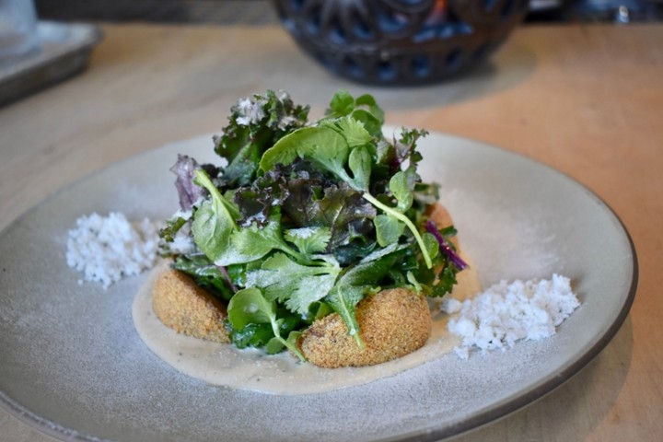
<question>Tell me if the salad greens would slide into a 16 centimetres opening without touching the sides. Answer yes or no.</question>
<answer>Yes.</answer>
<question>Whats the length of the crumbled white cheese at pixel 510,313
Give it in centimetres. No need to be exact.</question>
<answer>6</answer>
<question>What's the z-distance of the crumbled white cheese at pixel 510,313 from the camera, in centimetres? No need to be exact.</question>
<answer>50</answer>
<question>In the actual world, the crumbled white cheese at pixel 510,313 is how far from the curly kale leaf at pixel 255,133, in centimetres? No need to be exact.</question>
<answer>14</answer>
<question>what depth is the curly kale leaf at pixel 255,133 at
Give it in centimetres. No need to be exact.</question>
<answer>52</answer>
